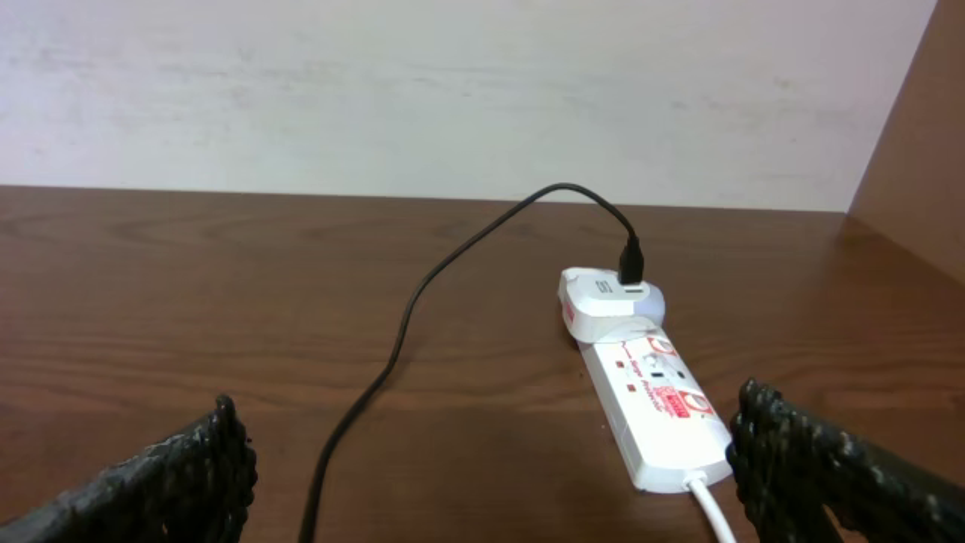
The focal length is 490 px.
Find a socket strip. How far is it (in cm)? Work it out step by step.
Pixel: (649, 389)
Edge pixels: (611, 429), (701, 391)
Size in the image = √((701 - 611)² + (429 - 391)²) = 98 px
Physical size ≈ 6.2 cm
Distance = focal length · physical size / size in the image = 490 · 6.2 / 98 = 31.0 cm
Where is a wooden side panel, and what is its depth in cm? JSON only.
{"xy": [920, 136], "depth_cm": 55.8}
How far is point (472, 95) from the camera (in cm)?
55.5
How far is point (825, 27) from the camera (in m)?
0.541
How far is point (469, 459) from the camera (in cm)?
28.6
